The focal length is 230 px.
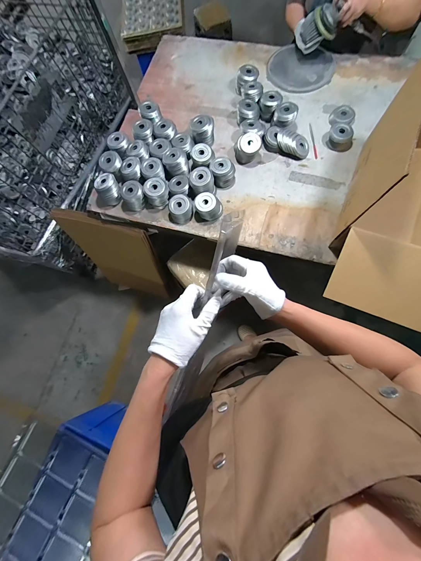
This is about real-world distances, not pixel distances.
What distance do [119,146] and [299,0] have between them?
1260 millimetres

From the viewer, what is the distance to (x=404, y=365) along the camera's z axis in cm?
34.5

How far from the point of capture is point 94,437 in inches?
27.53

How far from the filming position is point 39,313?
177.0 cm

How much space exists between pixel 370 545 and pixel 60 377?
6.198ft

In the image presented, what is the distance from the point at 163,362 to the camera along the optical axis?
0.317 m

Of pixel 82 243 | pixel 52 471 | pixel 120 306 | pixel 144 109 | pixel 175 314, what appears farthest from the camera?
pixel 120 306

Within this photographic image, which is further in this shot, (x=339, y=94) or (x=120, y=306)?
(x=120, y=306)

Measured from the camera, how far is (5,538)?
65.8 cm

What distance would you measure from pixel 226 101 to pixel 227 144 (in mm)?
273

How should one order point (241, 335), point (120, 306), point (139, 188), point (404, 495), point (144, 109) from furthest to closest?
point (120, 306)
point (241, 335)
point (144, 109)
point (139, 188)
point (404, 495)

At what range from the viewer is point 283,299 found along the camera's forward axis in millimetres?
360

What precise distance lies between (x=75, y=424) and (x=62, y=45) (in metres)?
1.939

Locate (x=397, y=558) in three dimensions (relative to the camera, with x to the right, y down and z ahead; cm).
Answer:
(10.8, 16.1, 13.3)

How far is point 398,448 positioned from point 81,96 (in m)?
1.893

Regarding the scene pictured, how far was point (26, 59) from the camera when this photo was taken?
1359 millimetres

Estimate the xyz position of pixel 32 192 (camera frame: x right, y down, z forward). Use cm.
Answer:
(-94.1, -46.8, 121.9)

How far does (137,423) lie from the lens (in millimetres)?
303

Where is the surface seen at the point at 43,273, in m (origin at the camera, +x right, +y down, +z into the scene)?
(-1.287, -0.055, 1.772)

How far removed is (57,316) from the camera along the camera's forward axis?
1.624 metres

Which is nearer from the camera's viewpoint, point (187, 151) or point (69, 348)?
point (187, 151)

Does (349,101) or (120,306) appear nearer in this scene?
(349,101)

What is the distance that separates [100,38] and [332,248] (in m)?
1.773
